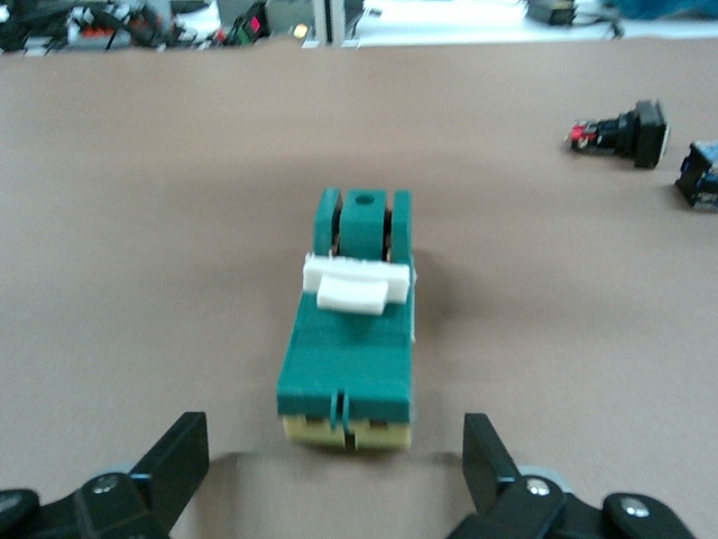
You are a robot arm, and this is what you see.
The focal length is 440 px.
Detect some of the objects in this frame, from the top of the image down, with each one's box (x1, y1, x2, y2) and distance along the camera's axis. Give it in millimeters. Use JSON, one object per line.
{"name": "black electrical component", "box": [222, 0, 270, 46], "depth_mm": 673}
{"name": "black electrical component", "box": [569, 100, 669, 168], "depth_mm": 301}
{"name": "green terminal block", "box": [277, 189, 416, 449], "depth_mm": 139}

